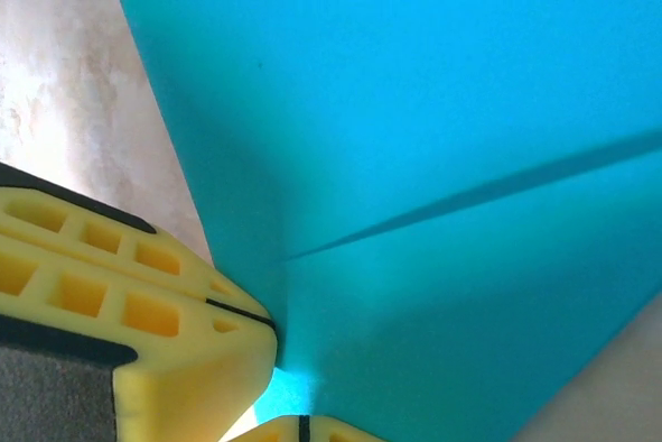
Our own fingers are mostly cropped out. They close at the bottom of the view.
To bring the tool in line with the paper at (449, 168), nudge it right.
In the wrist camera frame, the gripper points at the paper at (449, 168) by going up.
